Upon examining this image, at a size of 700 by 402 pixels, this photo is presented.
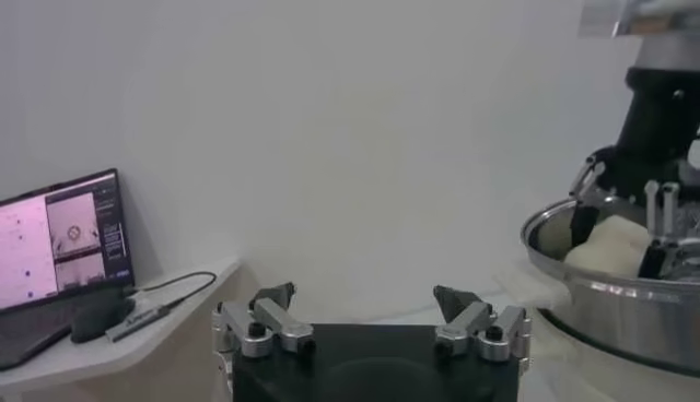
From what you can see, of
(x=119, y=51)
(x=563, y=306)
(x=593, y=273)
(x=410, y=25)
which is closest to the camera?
(x=593, y=273)

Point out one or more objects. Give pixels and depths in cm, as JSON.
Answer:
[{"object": "steamer", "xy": [613, 307], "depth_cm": 28.8}]

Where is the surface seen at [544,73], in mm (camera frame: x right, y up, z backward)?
(354, 243, -652)

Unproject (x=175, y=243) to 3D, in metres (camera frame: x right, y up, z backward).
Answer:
(-0.384, -0.080, -0.791)

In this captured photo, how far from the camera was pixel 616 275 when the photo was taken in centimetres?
28.2

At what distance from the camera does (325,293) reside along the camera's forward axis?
76.6 cm

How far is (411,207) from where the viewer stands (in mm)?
718

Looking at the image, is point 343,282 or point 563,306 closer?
point 563,306

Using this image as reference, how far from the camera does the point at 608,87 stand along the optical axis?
0.642 meters

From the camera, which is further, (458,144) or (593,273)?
(458,144)

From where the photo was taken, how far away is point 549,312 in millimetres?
371

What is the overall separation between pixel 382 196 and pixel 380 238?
87mm

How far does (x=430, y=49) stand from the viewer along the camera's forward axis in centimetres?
66.9

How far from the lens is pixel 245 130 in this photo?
73.4 cm

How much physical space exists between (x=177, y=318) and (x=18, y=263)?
53.4 cm

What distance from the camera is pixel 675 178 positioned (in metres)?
0.301

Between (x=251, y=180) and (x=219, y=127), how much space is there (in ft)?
0.416

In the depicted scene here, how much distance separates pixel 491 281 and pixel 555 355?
381mm
